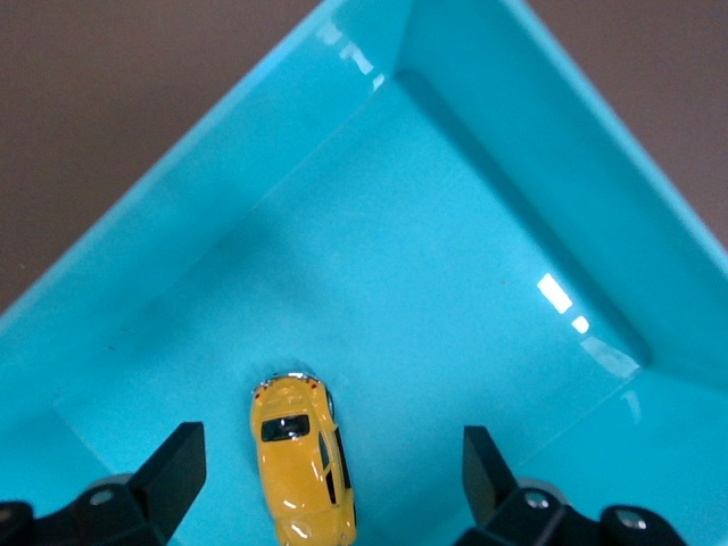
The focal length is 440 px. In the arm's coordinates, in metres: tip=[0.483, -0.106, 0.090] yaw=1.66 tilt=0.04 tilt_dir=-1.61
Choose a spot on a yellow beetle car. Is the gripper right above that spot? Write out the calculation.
Yellow beetle car: at (302, 463)
Going straight down, the gripper lands at: (353, 357)
Error right in the image ~ -0.026 m
Error up in the image ~ -0.049 m
Image right, in the arm's axes = (cos(yaw), sin(yaw)) = (cos(1.66), sin(1.66)) = (-0.089, 0.996)
Image up, in the arm's axes = (-sin(yaw), cos(yaw)) = (-0.996, -0.089)
Move = error right * image right + error up * image up = -0.026 * (-0.089, 0.996) + (-0.049) * (-0.996, -0.089) = (0.051, -0.022) m
Target = tip + move = (0.483, -0.106) + (0.051, -0.022) = (0.534, -0.128) m
Distance to move = sqrt(0.051**2 + (-0.022)**2) = 0.056 m
Lined up (within 0.02 m)? 0.056 >= 0.02, so no
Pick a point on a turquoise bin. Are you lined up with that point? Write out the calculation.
Turquoise bin: at (413, 215)
Going straight down, the gripper lands at: (353, 357)
Error right in the image ~ 0.036 m
Error up in the image ~ 0.083 m
Image right, in the arm's axes = (cos(yaw), sin(yaw)) = (cos(1.66), sin(1.66)) = (-0.089, 0.996)
Image up, in the arm's axes = (-sin(yaw), cos(yaw)) = (-0.996, -0.089)
Move = error right * image right + error up * image up = 0.036 * (-0.089, 0.996) + 0.083 * (-0.996, -0.089) = (-0.086, 0.028) m
Target = tip + move = (0.483, -0.106) + (-0.086, 0.028) = (0.397, -0.078) m
Distance to move = sqrt((-0.086)**2 + 0.028**2) = 0.090 m
Lined up (within 0.02 m)? 0.090 >= 0.02, so no
